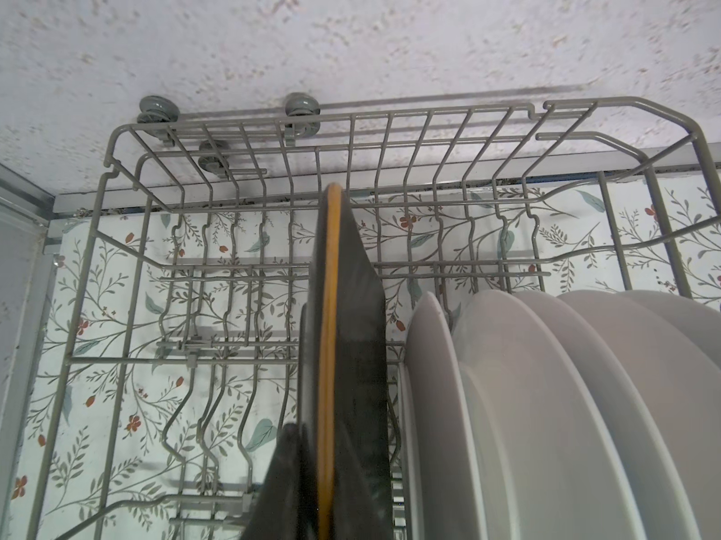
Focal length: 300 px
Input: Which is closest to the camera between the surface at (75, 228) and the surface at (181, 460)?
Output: The surface at (181, 460).
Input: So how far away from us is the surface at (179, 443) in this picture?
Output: The surface at (179, 443) sits about 24.5 cm away.
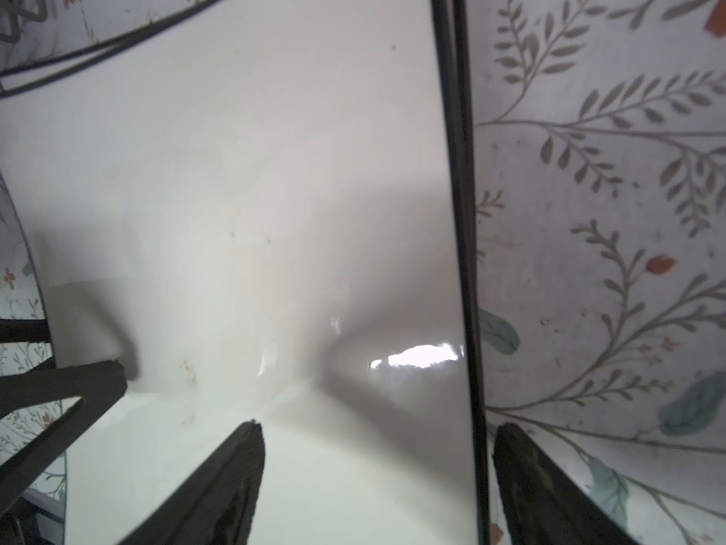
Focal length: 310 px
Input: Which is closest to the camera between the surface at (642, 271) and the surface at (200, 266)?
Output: The surface at (642, 271).
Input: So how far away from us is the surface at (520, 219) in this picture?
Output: The surface at (520, 219) sits about 9.8 cm away.
